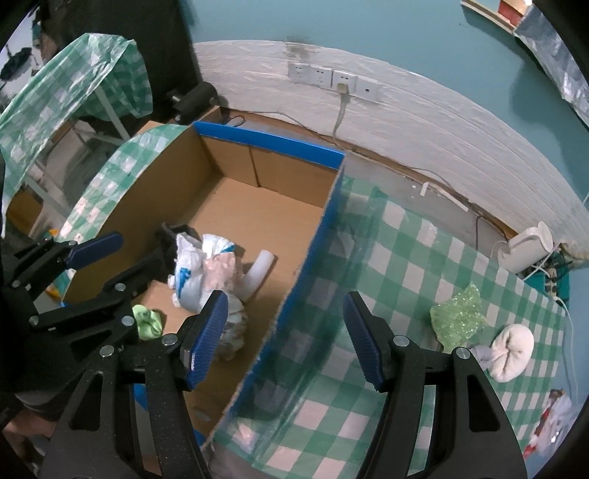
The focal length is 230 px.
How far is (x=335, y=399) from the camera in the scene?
0.205 metres

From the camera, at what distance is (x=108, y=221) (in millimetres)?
207

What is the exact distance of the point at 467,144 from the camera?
52.5cm

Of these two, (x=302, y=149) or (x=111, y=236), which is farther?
(x=302, y=149)

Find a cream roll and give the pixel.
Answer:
(513, 352)

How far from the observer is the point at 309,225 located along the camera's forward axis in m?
0.309

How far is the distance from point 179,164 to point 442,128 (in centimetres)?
75.9

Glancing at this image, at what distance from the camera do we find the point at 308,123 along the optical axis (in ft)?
2.804

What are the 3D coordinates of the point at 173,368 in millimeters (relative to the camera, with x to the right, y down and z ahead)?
(-38, 45, 62)

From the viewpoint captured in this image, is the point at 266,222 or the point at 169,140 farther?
the point at 169,140

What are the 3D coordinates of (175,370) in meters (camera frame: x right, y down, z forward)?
(-0.037, 0.045, 0.062)

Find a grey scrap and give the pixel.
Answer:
(480, 353)

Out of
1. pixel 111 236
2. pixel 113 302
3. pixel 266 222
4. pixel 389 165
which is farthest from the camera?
pixel 389 165

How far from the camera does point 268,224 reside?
0.315m

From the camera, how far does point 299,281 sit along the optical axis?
0.193 metres

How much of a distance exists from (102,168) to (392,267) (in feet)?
2.003

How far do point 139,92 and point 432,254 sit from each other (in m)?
0.836

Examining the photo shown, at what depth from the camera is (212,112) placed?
2.937 feet

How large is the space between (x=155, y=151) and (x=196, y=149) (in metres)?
0.183
